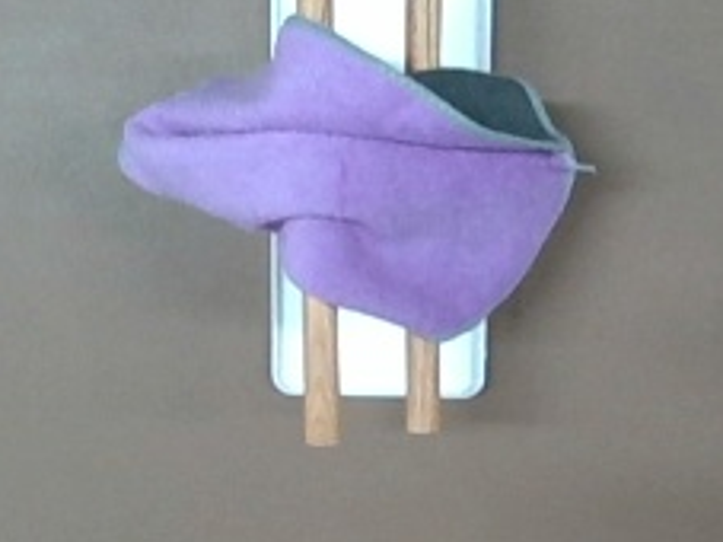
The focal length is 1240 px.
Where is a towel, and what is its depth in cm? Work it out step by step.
Location: (409, 192)
Edge pixels: (165, 99), (546, 235)
Span in pixels = √((546 - 165)² + (235 - 99)²) = 405 px
Real span ≈ 16.5 cm
Depth = focal length · real span / span in pixels = 1240 · 16.5 / 405 = 50.5 cm
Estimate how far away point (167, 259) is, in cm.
61.7
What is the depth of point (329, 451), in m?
0.63
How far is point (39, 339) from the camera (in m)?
0.62
